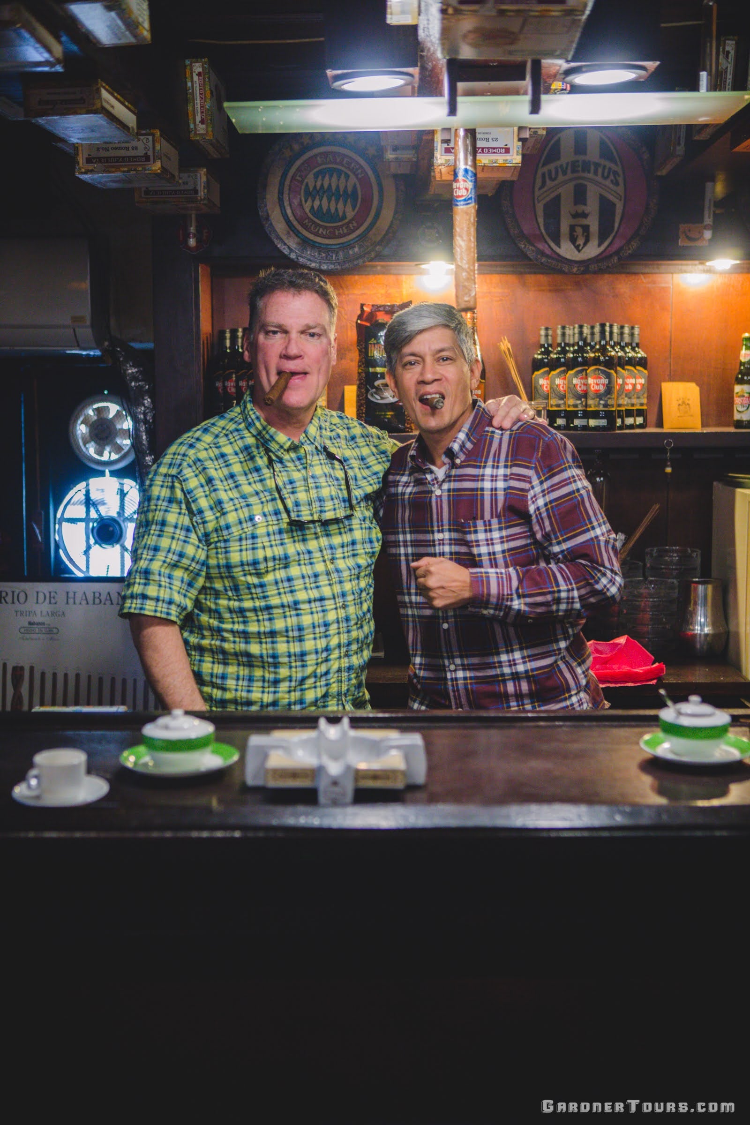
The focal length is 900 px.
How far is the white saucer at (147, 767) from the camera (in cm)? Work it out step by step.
Opposite edges: (119, 761), (239, 757)
Real size ≈ 19.0 cm
Apparent size = √((239 − 119)² + (761 − 757)²) = 120 px
Depth = focal length × real size ÷ apparent size = 900 × 19.0 ÷ 120 = 142.5 cm
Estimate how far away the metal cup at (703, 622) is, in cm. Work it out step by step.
Opposite edges: (703, 578), (703, 658)
Real size ≈ 29.1 cm
Apparent size = 658 − 578 = 80 px
Depth = focal length × real size ÷ apparent size = 900 × 29.1 ÷ 80 = 327.4 cm
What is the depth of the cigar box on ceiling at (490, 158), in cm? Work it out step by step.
Opposite edges: (432, 161), (521, 161)
Real size ≈ 26.4 cm
Apparent size = 521 − 432 = 89 px
Depth = focal length × real size ÷ apparent size = 900 × 26.4 ÷ 89 = 267.0 cm
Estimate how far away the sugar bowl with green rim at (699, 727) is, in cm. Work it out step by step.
Opposite edges: (659, 722), (731, 722)
Real size ≈ 11.3 cm
Apparent size = 731 − 659 = 72 px
Depth = focal length × real size ÷ apparent size = 900 × 11.3 ÷ 72 = 141.2 cm
